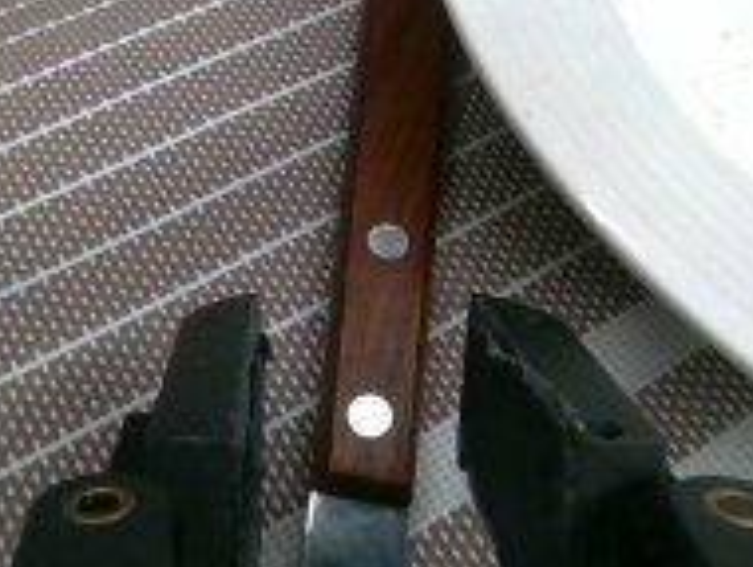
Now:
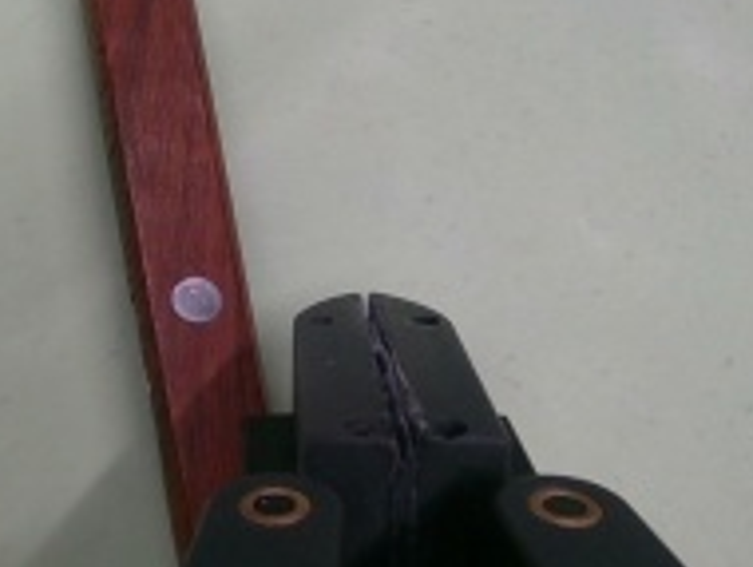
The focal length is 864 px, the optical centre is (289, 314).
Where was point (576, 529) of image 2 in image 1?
on the gripper
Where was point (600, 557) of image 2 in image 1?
on the gripper
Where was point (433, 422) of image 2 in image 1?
on the gripper
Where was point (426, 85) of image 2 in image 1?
out of view
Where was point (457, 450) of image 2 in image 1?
on the gripper
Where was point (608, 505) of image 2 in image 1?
on the gripper
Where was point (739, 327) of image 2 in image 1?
out of view
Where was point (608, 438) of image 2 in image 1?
out of view
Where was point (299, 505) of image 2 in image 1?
on the gripper
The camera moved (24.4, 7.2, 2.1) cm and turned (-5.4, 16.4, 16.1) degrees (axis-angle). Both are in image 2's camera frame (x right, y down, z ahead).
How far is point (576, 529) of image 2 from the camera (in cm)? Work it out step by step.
Same point in image 1: it moves with the camera, so can't triangulate
Depth by eye ≈ 6.8 cm
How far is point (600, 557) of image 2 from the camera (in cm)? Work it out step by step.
Same point in image 1: it moves with the camera, so can't triangulate
Depth by eye ≈ 6.4 cm
